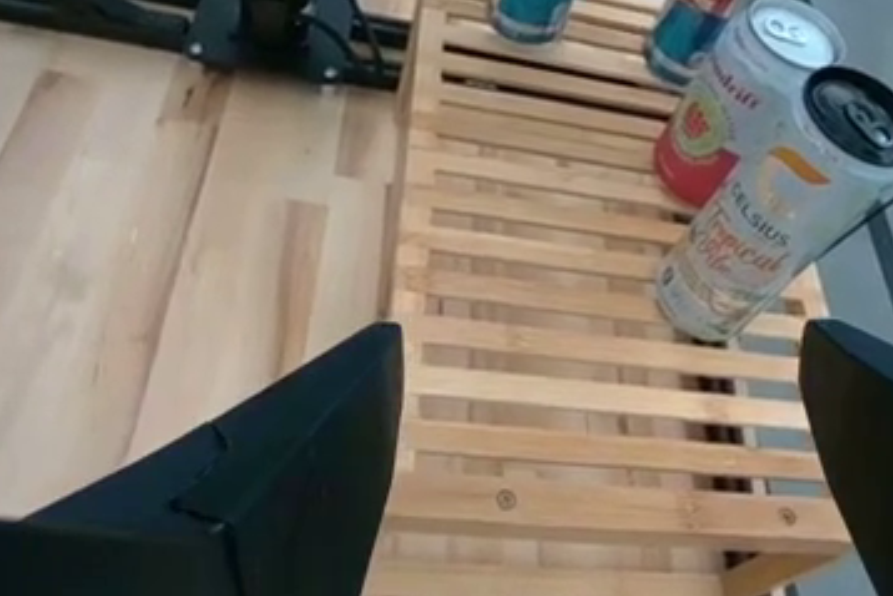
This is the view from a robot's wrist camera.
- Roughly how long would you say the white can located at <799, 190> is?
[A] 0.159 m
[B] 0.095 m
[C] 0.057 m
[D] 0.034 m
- [A] 0.159 m
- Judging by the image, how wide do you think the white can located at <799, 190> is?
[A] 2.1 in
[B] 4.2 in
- [A] 2.1 in
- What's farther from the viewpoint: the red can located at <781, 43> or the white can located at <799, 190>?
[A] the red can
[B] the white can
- [A] the red can
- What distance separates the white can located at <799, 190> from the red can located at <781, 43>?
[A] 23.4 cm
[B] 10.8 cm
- [B] 10.8 cm
